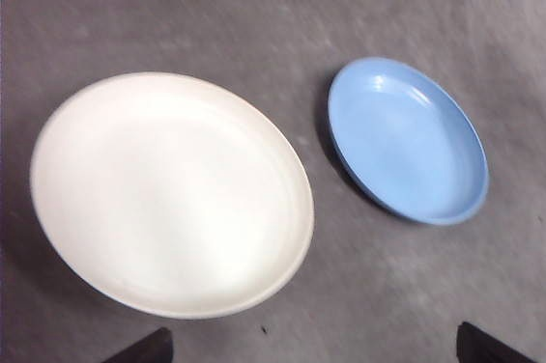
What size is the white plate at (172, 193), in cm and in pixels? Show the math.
Actual size ~ 20.4 cm
Edge pixels: (36, 146), (308, 245)
Size in pixels = sqrt((308 - 36)**2 + (245 - 146)**2) = 289 px
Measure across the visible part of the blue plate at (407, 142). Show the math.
Actual size ~ 20.6 cm
Edge pixels: (340, 70), (472, 214)
Size in pixels = sqrt((472 - 340)**2 + (214 - 70)**2) = 195 px
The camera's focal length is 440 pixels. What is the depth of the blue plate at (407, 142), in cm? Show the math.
Distance = focal length * actual size / size in pixels = 440 * 20.6 / 195 = 46.5 cm
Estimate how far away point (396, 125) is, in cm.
50.0
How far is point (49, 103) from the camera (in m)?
0.337
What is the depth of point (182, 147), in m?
0.368
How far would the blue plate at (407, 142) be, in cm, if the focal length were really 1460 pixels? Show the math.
Distance = focal length * actual size / size in pixels = 1460 * 20.6 / 195 = 154.2 cm
